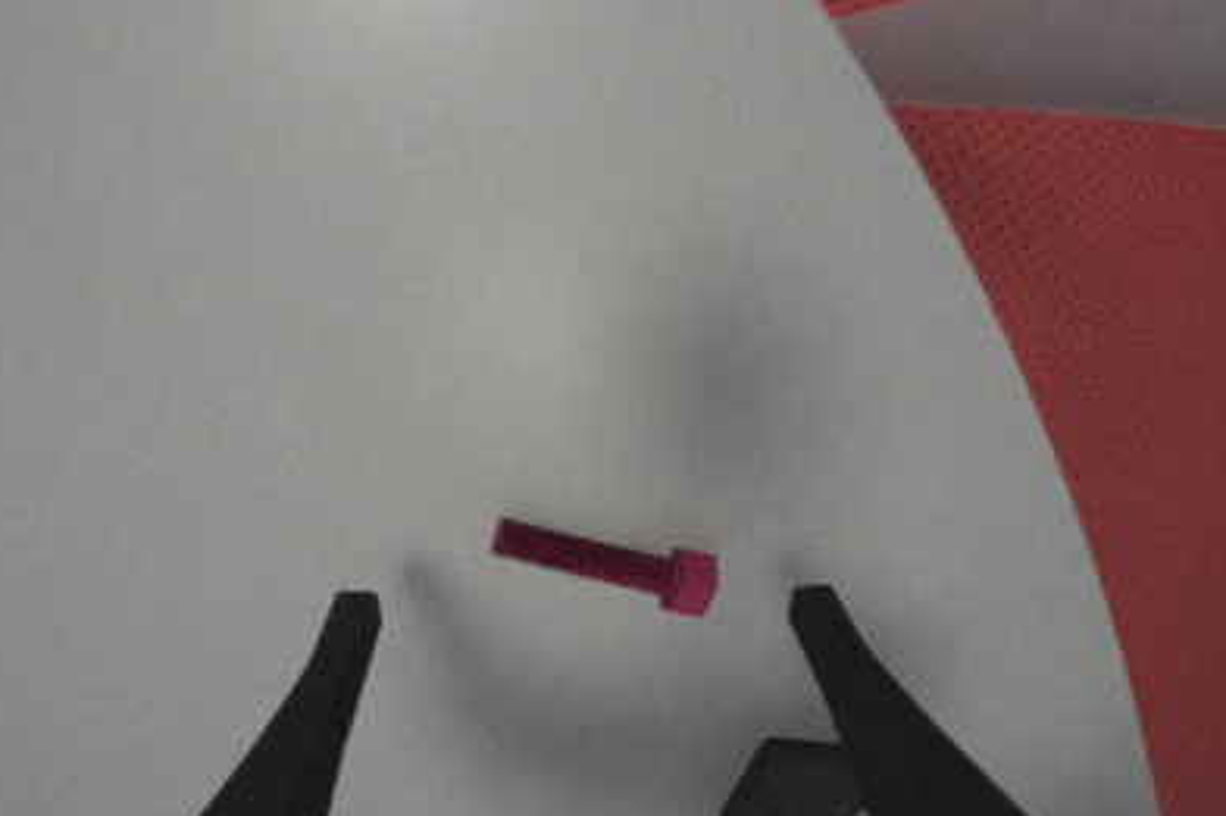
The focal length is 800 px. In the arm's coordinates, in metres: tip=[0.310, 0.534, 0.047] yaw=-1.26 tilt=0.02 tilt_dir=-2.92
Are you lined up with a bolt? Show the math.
Bolt: at (648, 570)
Where the gripper would land: (580, 527)
Gap right in the image: about 0.016 m
Gap up in the image: about -0.006 m
Image right, in the arm's axes = (cos(yaw), sin(yaw)) = (cos(-1.26), sin(-1.26)) = (0.306, -0.952)
Image up, in the arm's axes = (-sin(yaw), cos(yaw)) = (0.952, 0.306)
Move = gap right * image right + gap up * image up = 0.016 * (0.306, -0.952) + (-0.006) * (0.952, 0.306) = (-0.001, -0.017) m
Goal = tip + move = (0.310, 0.534) + (-0.001, -0.017) = (0.309, 0.517) m
Distance to move = sqrt((-0.001)^2 + (-0.017)^2) = 0.017 m
Lined up (within 0.02 m)? 0.017 < 0.02, so yes
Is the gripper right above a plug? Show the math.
Plug: at (795, 795)
Where the gripper would land: (580, 527)
Gap right in the image: about 0.067 m
Gap up in the image: about -0.090 m
Image right, in the arm's axes = (cos(yaw), sin(yaw)) = (cos(-1.26), sin(-1.26)) = (0.306, -0.952)
Image up, in the arm's axes = (-sin(yaw), cos(yaw)) = (0.952, 0.306)
Move = gap right * image right + gap up * image up = 0.067 * (0.306, -0.952) + (-0.090) * (0.952, 0.306) = (-0.065, -0.091) m
Goal = tip + move = (0.310, 0.534) + (-0.065, -0.091) = (0.245, 0.443) m
Distance to move = sqrt((-0.065)^2 + (-0.091)^2) = 0.112 m
Lined up (within 0.02 m)? 0.112 >= 0.02, so no
